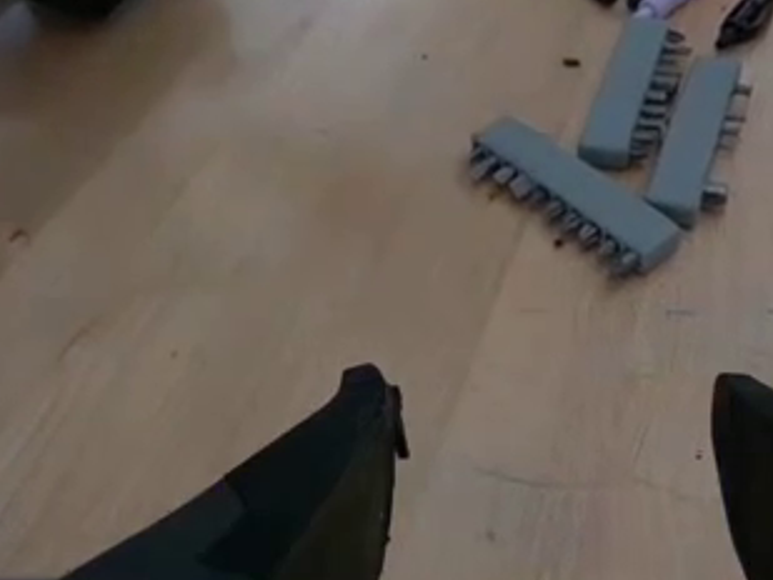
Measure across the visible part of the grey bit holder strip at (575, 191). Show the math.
True size ≈ 2.3 cm
Opposite edges: (554, 223), (591, 168)
Size in the image = sqrt((591 - 554)^2 + (223 - 168)^2) = 66 px
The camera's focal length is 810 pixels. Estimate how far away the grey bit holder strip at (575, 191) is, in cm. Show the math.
Depth = focal length * true size / size in the image = 810 * 2.3 / 66 = 28.2 cm
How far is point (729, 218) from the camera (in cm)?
26.7
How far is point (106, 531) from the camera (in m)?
0.215
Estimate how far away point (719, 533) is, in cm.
19.9
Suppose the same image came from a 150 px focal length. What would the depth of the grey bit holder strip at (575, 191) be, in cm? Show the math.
Depth = focal length * true size / size in the image = 150 * 2.3 / 66 = 5.2 cm
